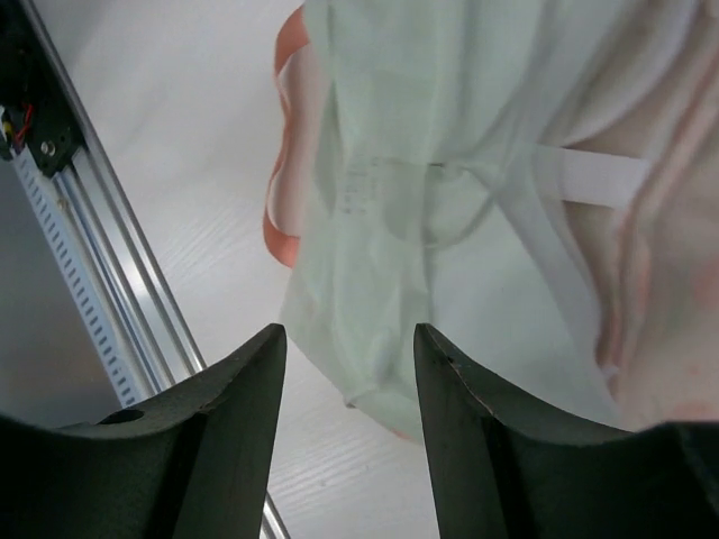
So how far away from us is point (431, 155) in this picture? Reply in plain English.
Measured from the camera, point (431, 155) is 20.3 centimeters away.
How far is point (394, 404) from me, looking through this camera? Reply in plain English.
In this image, the depth of point (394, 404) is roughly 23.0 centimeters.
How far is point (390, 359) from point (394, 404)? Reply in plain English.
A string stretched from point (390, 359) to point (394, 404) would measure 2.4 centimeters.
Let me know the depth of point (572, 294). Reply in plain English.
Point (572, 294) has a depth from the camera of 20.3 centimeters.
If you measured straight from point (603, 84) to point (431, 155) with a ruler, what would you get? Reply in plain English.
Going straight from point (603, 84) to point (431, 155) covers 7.9 centimeters.
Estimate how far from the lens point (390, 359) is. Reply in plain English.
The camera sees point (390, 359) at a depth of 22.8 centimeters.
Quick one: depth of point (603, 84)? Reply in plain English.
Point (603, 84) sits 19.0 centimeters from the camera.
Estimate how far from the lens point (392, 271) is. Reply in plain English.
By my estimate, point (392, 271) is 22.4 centimeters from the camera.
